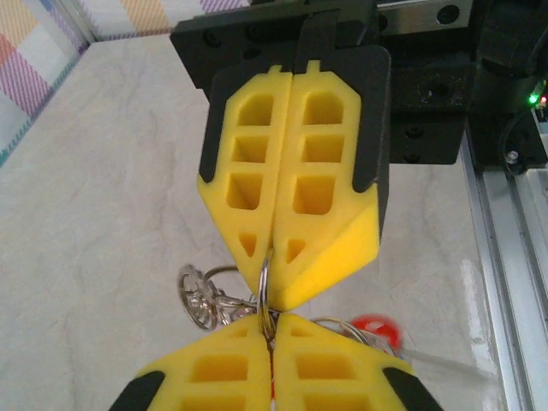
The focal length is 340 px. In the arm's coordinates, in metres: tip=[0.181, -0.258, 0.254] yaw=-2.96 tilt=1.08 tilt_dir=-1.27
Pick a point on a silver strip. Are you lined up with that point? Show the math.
Silver strip: pixel (409, 16)
Spot straight below the gripper: (331, 406)
Error right in the picture ≈ 0.052 m
Error up in the picture ≈ 0.081 m
Picture right, in the arm's axes = (cos(yaw), sin(yaw)) = (cos(-2.96), sin(-2.96)) = (-0.984, -0.181)
Picture up, in the arm's axes = (-sin(yaw), cos(yaw)) = (0.181, -0.984)
Move = error right · picture right + error up · picture up = 0.052 · (-0.984, -0.181) + 0.081 · (0.181, -0.984) = (-0.037, -0.089) m
New position = tip + move = (0.181, -0.258) + (-0.037, -0.089) = (0.144, -0.347) m
Length of the move = √((-0.037)² + (-0.089)²) = 0.096 m
Lined up (within 0.02 m)? 0.096 ≥ 0.02, so no
